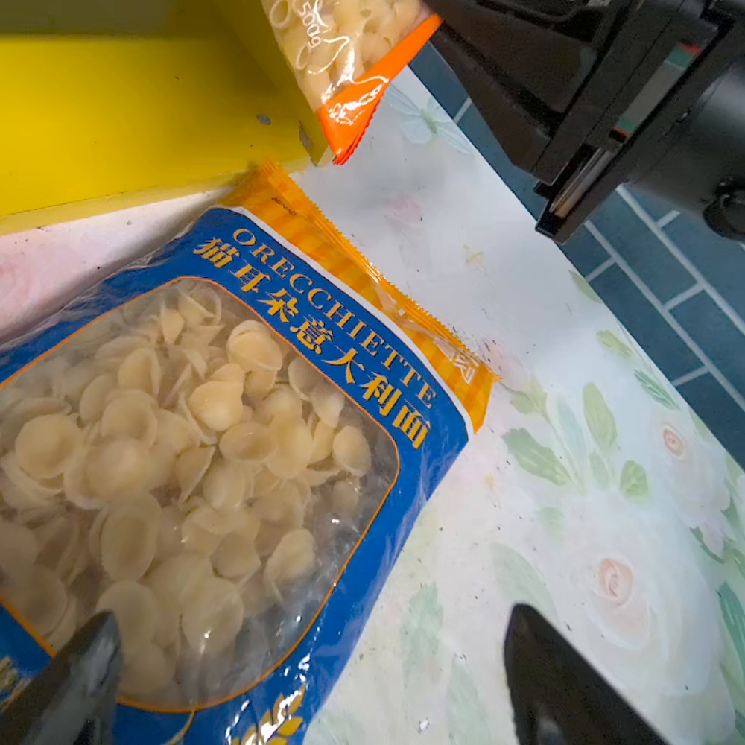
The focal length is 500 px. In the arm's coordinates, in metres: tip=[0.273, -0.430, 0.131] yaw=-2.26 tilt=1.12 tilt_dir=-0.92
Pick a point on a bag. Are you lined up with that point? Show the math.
Bag: pixel (182, 463)
Where the gripper would land if it went straight down: (196, 662)
Gap right in the image ≈ -0.012 m
Gap up in the image ≈ 0.056 m
Image right, in the arm's axes = (cos(yaw), sin(yaw)) = (cos(-2.26), sin(-2.26)) = (-0.636, -0.772)
Image up, in the arm's axes = (-sin(yaw), cos(yaw)) = (0.772, -0.636)
Move = gap right × image right + gap up × image up = -0.012 × (-0.636, -0.772) + 0.056 × (0.772, -0.636) = (0.051, -0.026) m
New position = tip + move = (0.273, -0.430) + (0.051, -0.026) = (0.324, -0.456) m
Distance to move = √(0.051² + (-0.026)²) = 0.057 m
Lined up (within 0.02 m)? 0.057 ≥ 0.02, so no
